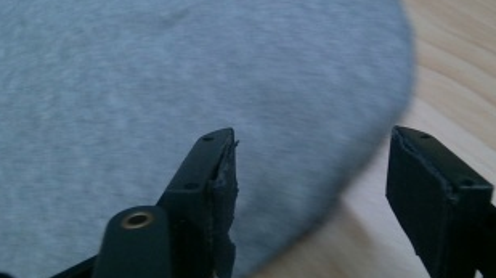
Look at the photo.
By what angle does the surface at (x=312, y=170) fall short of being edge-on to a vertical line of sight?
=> 90 degrees
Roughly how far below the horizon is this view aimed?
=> 63 degrees
